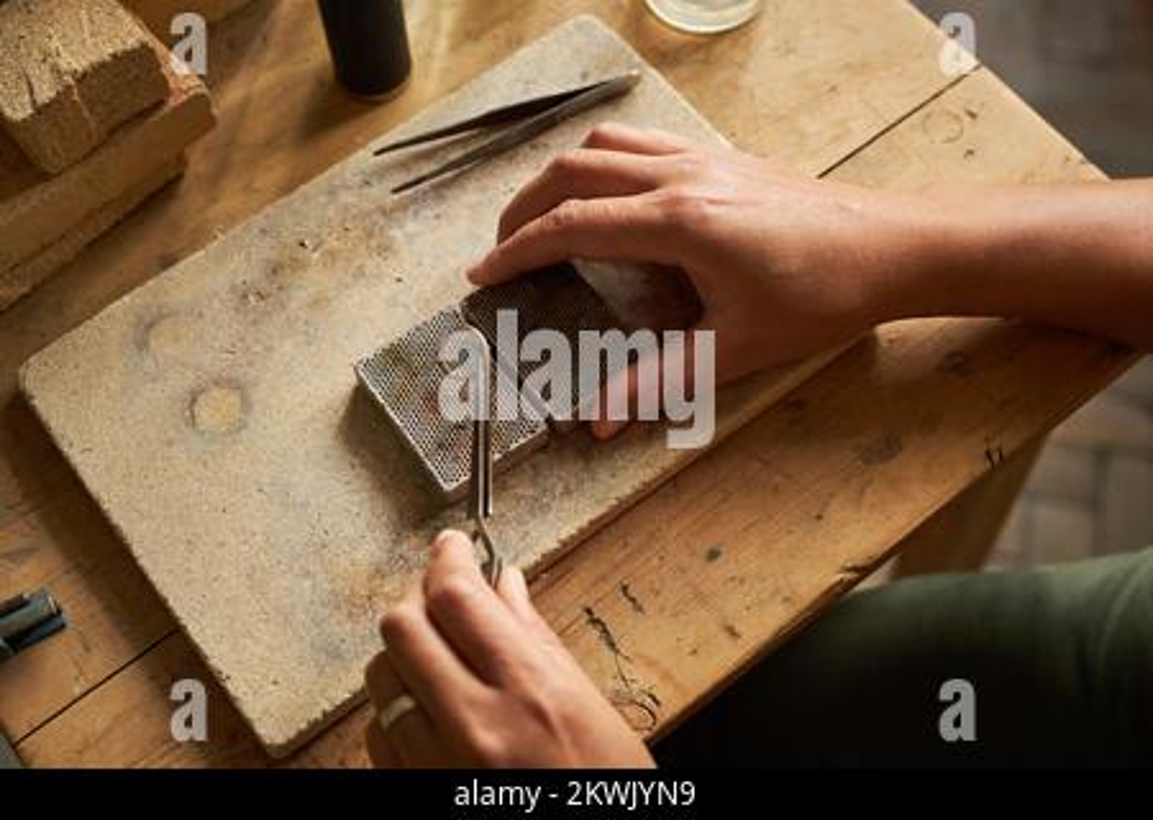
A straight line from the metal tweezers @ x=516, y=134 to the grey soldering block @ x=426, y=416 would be 180 millimeters long.
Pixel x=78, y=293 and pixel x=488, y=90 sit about 244 millimeters from each other.
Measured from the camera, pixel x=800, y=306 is 1009 millimeters away.
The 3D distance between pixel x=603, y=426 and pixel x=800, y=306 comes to 113 millimeters.
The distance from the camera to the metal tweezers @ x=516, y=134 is 1098 millimeters.
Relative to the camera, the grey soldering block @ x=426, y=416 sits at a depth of 1006 millimeters.
